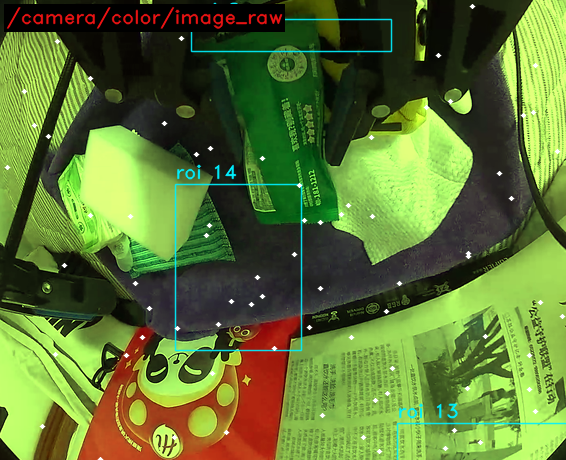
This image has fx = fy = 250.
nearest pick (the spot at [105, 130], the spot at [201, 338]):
the spot at [105, 130]
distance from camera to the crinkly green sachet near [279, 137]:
112 mm
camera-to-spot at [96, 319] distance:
249 mm
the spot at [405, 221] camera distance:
115 mm
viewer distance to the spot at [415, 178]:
111 mm
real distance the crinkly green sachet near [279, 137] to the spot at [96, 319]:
327 mm
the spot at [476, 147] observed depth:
114 mm
